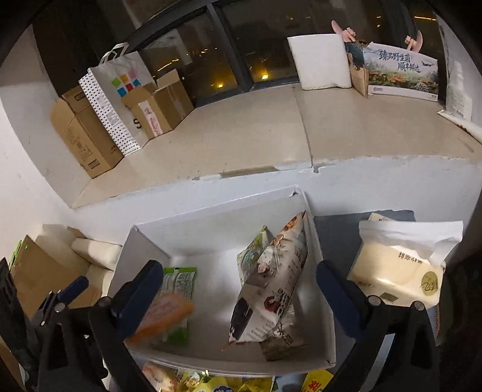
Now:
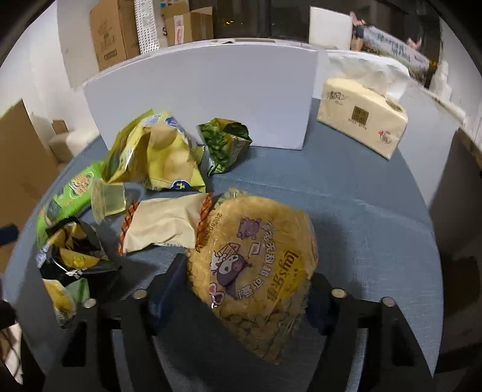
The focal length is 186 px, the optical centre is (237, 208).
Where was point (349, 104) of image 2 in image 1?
[378, 291]
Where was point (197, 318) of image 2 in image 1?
out of view
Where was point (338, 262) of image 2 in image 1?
out of view
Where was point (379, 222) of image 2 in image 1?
out of view
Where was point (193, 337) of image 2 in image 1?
out of view
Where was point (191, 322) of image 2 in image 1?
out of view
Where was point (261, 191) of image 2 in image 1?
out of view
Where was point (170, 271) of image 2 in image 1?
on the gripper
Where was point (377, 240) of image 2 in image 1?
out of view
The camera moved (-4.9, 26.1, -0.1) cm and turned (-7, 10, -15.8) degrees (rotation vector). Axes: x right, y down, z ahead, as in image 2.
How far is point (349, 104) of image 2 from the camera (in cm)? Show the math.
Same point in image 1: (378, 291)
Lens distortion: too large to triangulate
Depth by eye ~ 19.6 cm
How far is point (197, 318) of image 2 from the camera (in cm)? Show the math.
Same point in image 1: out of view, so can't triangulate
Depth by eye ~ 10.2 cm
